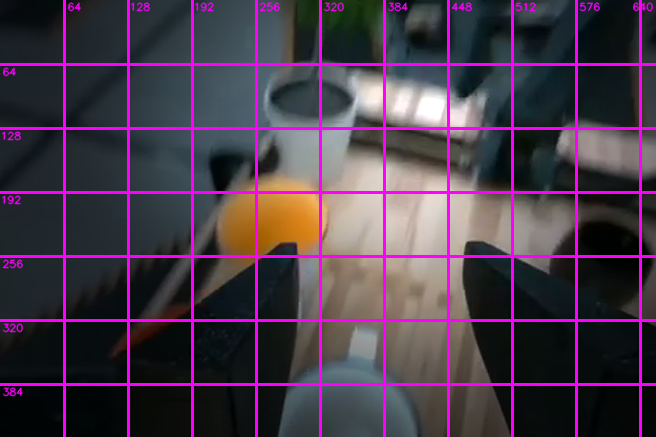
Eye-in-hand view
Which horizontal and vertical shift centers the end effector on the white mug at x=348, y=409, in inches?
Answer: Left: 0 in, down: 6 in
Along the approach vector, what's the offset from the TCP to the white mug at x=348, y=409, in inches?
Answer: 5 in
